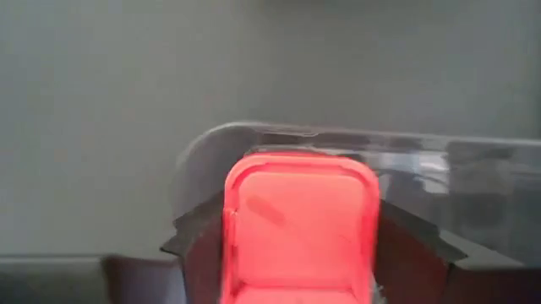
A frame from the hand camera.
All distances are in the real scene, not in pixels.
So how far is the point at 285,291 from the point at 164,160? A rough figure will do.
Just about 13 cm.

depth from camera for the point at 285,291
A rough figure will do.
It's about 9 cm away.

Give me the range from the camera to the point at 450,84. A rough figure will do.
Looks like 17 cm.

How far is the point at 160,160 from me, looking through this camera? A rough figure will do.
18 cm from the camera.

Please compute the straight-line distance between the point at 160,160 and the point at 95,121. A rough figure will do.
That's roughly 5 cm.

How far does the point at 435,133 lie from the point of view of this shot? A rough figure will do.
It's about 18 cm away.

